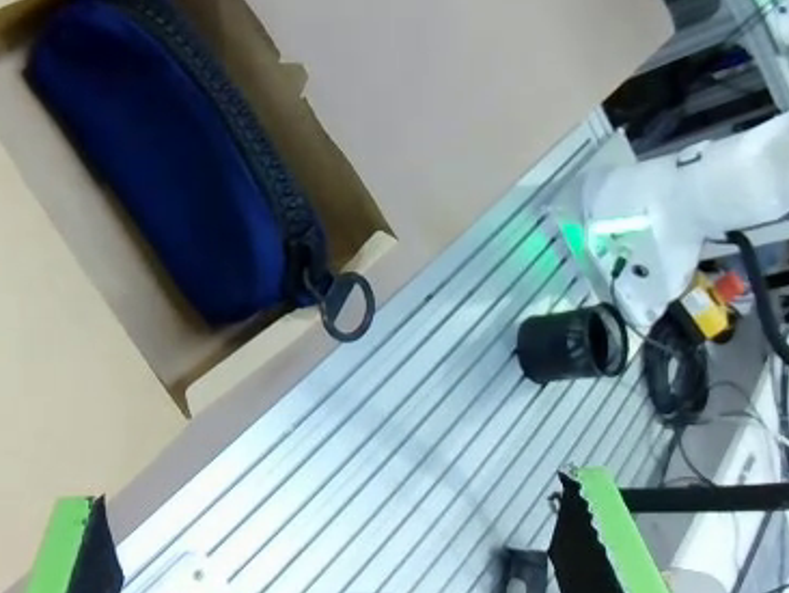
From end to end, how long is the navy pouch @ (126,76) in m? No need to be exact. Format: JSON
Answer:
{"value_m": 0.22}
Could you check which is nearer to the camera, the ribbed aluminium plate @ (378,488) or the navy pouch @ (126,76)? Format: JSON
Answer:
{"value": "navy pouch"}
